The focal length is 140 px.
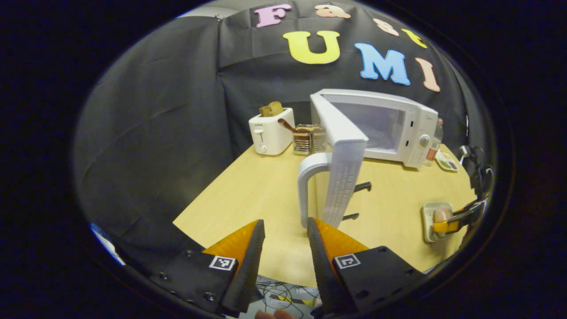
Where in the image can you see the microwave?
[389,127]

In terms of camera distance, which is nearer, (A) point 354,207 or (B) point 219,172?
(A) point 354,207

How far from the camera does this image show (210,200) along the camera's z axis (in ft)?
1.30

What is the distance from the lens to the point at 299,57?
608 mm

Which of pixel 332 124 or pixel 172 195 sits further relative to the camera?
pixel 172 195

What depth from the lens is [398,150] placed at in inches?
14.79

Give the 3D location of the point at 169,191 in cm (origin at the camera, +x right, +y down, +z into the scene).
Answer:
(-62.3, 17.7, 56.7)

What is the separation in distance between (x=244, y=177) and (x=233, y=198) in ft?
0.36

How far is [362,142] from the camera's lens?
99mm

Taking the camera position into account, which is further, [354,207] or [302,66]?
[302,66]

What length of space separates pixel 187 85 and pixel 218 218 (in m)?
0.81

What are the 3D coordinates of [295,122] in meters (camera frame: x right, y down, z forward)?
(0.077, -0.296, 0.883)

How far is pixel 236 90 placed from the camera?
788 mm

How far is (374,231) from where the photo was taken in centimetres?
24.5

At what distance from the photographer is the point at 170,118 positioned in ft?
1.74

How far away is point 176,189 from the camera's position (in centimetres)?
60.8

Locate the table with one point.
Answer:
[265,195]

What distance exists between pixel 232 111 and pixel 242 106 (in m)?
0.09

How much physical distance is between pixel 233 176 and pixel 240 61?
82.1 cm
